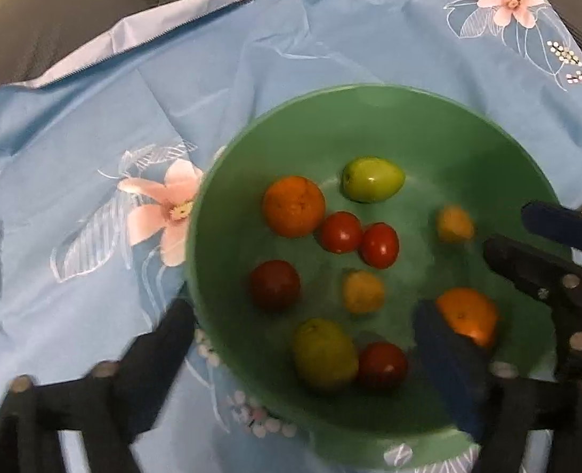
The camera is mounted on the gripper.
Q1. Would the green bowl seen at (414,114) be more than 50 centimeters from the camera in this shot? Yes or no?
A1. No.

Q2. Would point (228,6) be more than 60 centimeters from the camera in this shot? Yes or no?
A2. No.

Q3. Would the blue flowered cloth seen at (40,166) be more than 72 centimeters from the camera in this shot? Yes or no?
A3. No.

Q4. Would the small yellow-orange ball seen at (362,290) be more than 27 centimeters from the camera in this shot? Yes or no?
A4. No.

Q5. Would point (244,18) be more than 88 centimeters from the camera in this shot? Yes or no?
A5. No.

